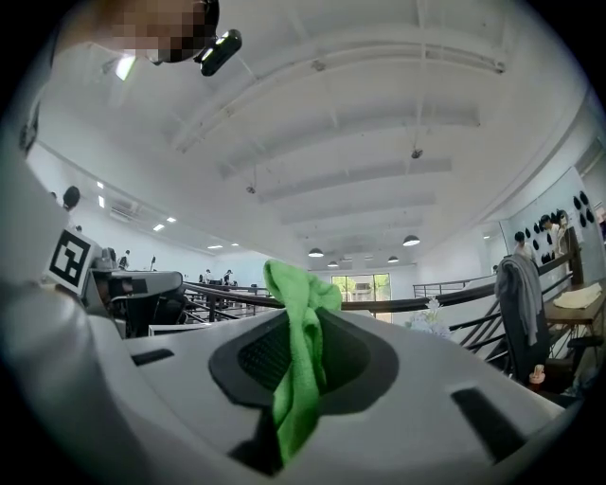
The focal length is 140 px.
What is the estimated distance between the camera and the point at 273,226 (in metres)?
5.702

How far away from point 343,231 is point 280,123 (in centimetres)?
459.5

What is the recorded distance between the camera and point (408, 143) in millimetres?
2234

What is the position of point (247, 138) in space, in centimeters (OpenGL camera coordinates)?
(-108.3, 197.6, -233.2)

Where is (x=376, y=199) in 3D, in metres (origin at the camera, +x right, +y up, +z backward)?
(2.316, 1.276, -4.107)

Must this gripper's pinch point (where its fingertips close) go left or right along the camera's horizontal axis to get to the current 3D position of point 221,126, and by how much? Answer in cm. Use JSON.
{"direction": "left", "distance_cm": 138.7}

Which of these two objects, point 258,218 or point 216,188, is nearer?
point 216,188

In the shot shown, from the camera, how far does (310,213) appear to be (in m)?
5.191

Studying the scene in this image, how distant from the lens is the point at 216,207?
3.749m

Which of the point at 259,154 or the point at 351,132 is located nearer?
the point at 351,132

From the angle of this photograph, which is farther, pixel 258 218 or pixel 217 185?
pixel 258 218

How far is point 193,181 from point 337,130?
3.582 meters

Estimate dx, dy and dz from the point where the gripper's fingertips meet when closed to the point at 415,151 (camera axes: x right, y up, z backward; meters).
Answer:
(1.746, 1.429, -1.541)

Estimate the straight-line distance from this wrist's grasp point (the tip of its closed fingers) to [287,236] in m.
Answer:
6.460

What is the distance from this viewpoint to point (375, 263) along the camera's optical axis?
22.471 feet

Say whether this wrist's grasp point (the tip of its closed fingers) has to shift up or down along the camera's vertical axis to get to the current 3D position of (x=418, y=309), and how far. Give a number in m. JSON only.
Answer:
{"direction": "down", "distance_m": 0.398}

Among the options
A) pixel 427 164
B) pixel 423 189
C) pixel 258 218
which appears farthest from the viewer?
pixel 258 218

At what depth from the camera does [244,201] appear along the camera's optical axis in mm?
4405

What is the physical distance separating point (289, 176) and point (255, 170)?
0.894 metres

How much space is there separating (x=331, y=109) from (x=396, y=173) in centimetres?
230.3

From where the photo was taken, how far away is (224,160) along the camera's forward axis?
273.5 cm

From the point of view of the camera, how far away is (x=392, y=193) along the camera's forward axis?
12.323ft

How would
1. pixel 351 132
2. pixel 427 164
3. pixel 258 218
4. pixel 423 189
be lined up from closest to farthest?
pixel 351 132 → pixel 427 164 → pixel 423 189 → pixel 258 218

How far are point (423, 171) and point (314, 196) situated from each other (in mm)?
3133

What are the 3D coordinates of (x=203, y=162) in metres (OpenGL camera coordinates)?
(-2.318, 1.795, -2.657)

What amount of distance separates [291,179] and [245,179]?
3.949 feet

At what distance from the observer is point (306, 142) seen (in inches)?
94.00
